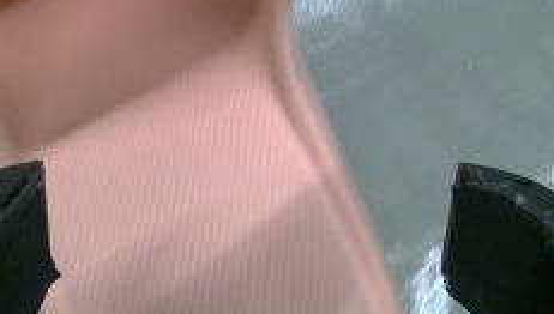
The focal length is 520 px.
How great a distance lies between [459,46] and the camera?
187mm

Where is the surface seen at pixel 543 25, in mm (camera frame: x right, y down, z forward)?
(90, -45, 194)

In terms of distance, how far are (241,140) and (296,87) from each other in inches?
1.00

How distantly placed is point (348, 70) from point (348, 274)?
6.7 centimetres

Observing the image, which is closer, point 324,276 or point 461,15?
point 324,276

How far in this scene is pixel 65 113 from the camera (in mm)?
165

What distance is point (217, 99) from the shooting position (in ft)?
0.579

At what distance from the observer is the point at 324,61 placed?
0.180 metres

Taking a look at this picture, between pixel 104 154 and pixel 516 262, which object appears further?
pixel 104 154

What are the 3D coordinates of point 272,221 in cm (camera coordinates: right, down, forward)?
(-0.2, 2.1, 17.0)

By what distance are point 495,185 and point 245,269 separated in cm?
9.4

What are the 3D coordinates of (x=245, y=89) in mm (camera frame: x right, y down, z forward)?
(-11, -23, 179)

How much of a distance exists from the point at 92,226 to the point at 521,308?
0.121 metres

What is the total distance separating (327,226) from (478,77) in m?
0.072

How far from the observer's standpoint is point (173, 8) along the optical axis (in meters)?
0.177

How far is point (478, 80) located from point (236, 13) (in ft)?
0.278

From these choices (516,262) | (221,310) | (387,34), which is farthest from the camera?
(387,34)

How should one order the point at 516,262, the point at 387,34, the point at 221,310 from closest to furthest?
1. the point at 516,262
2. the point at 221,310
3. the point at 387,34

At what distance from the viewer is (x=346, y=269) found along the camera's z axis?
169 mm

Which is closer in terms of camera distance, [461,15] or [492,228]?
[492,228]

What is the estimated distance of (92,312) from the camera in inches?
5.97

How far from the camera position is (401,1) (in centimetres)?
18.8

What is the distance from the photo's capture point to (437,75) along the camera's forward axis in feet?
0.603
